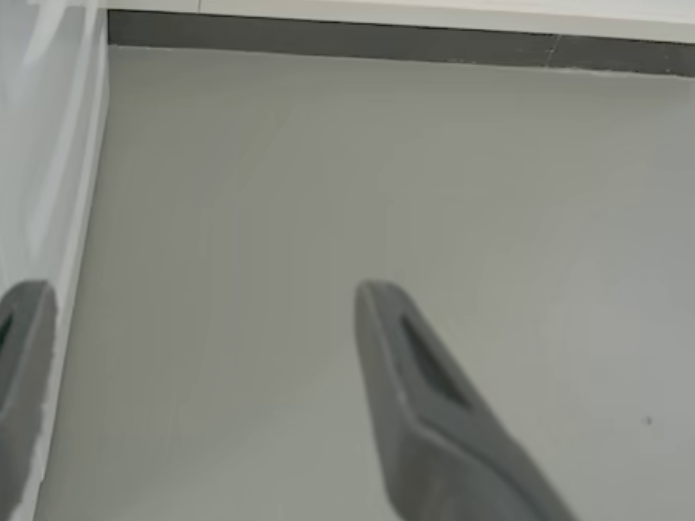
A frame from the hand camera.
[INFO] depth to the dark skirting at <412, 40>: 86.6 centimeters
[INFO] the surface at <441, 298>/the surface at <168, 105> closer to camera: the surface at <441, 298>
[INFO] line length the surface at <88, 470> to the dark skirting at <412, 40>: 59.0 centimeters
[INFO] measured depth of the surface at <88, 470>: 48.7 centimeters
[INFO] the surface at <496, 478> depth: 8.2 centimeters
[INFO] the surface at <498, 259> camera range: 70.1 centimeters
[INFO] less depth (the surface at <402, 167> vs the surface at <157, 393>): the surface at <157, 393>
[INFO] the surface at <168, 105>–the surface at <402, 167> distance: 24.6 centimeters
